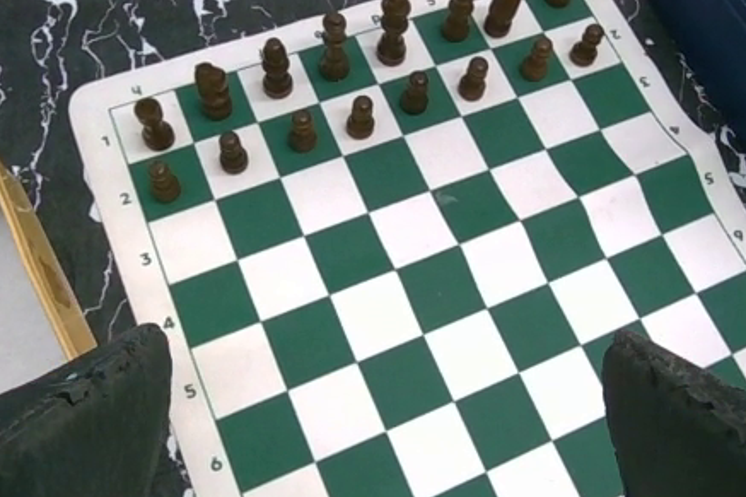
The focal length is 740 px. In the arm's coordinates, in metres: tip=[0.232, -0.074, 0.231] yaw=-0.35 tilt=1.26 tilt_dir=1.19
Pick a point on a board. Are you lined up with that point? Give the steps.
Board: pixel (391, 282)
Where the gripper would land if it went straight down: (345, 466)
Gap right in the picture: about 0.021 m
Gap up in the picture: about 0.094 m
Picture right, in the arm's axes = (cos(yaw), sin(yaw)) = (cos(-0.35), sin(-0.35)) = (0.939, -0.343)
Picture up, in the arm's axes = (-sin(yaw), cos(yaw)) = (0.343, 0.939)
Move = gap right * picture right + gap up * picture up = 0.021 * (0.939, -0.343) + 0.094 * (0.343, 0.939) = (0.052, 0.081) m
New position = tip + move = (0.232, -0.074) + (0.052, 0.081) = (0.284, 0.007) m
Distance to move = sqrt(0.052^2 + 0.081^2) = 0.096 m
Lined up (within 0.02 m)? 0.096 >= 0.02, so no
